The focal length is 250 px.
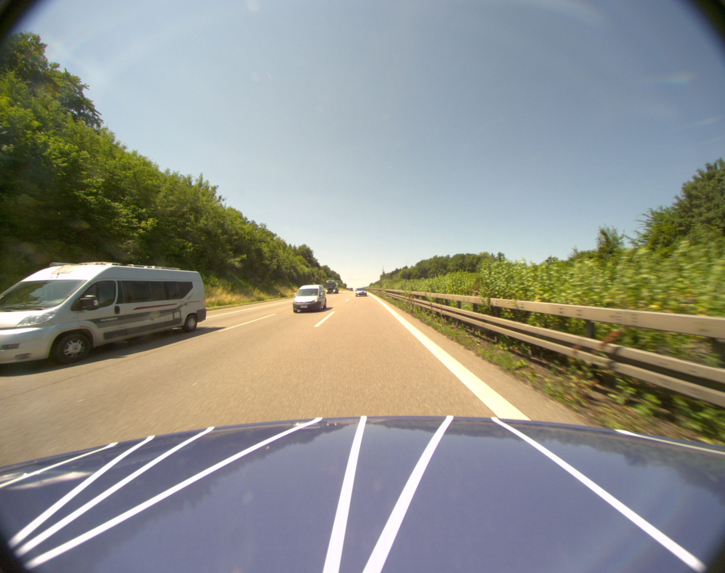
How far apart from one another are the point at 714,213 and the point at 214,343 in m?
33.4

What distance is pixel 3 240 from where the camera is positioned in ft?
48.7

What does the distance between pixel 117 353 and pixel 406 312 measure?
39.9ft

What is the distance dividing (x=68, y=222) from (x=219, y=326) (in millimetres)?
17523

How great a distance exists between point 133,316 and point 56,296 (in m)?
2.04

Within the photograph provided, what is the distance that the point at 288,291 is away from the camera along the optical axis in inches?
2242

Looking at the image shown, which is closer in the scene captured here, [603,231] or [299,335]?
[299,335]

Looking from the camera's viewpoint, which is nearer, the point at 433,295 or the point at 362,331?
the point at 362,331

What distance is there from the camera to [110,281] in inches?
274

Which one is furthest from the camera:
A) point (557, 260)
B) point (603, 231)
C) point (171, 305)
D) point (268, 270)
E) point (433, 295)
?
point (268, 270)

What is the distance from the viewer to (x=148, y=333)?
796 centimetres

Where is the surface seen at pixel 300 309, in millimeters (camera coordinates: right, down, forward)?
(-4046, 1310, 16352)

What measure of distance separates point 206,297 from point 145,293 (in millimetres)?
2665

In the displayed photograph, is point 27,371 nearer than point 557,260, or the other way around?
point 27,371

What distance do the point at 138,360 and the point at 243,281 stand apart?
37.3m

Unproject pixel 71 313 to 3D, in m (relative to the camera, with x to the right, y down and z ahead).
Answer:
(-6.91, 0.58, 6.02)

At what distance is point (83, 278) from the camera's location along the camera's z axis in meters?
6.80

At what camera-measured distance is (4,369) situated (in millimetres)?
6068

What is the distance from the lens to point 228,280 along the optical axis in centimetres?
3778

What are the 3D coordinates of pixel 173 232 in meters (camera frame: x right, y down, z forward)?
(-23.06, -6.82, 30.86)

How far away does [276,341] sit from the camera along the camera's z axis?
8300 mm

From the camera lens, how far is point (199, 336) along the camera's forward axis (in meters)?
9.73

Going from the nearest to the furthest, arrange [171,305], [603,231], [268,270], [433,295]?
1. [171,305]
2. [433,295]
3. [603,231]
4. [268,270]
